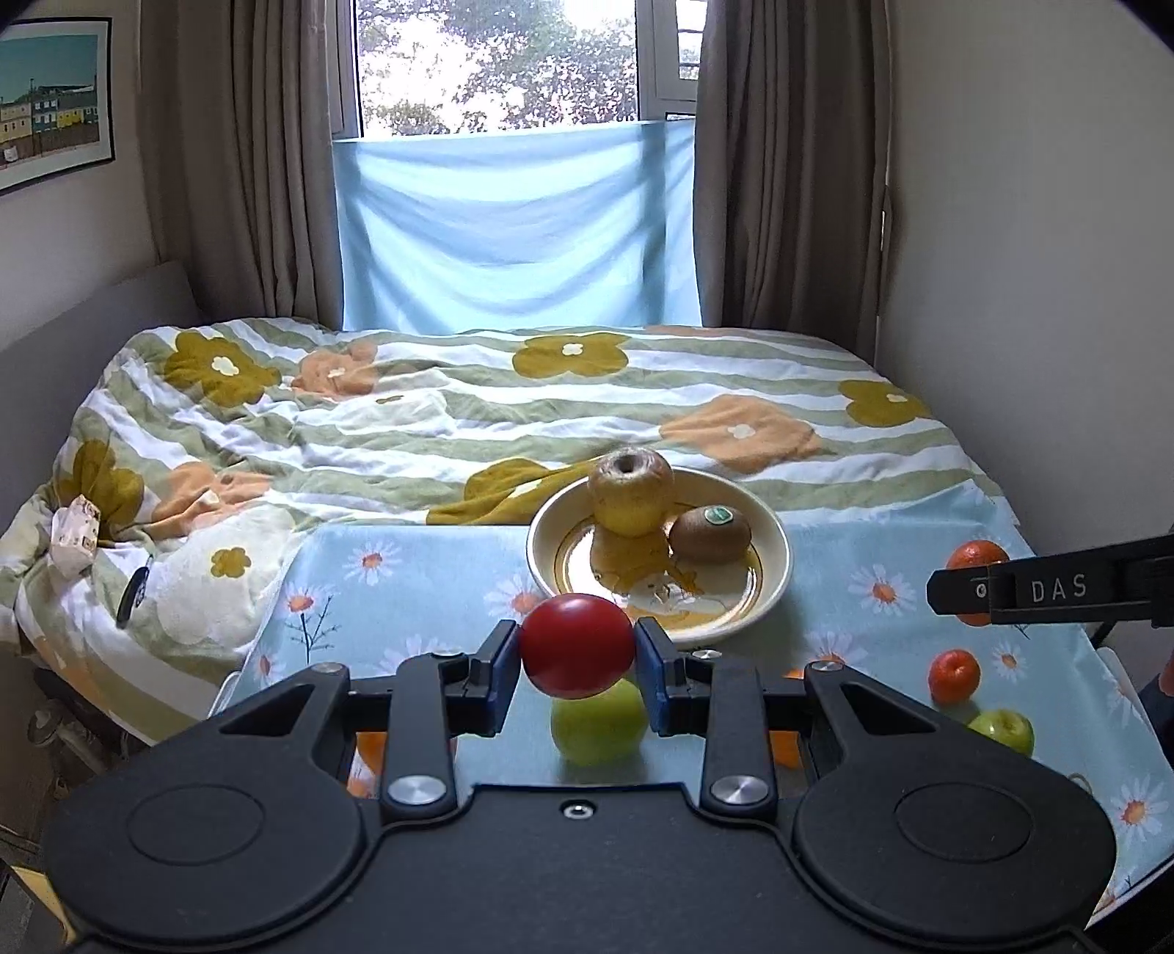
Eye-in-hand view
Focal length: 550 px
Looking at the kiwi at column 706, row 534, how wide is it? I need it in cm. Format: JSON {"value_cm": 4.4}
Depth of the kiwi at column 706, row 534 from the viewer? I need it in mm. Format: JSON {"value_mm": 402}
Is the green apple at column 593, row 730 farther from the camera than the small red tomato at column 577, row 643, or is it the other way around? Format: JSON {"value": "green apple"}
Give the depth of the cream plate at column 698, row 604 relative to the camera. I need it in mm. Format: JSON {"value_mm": 387}
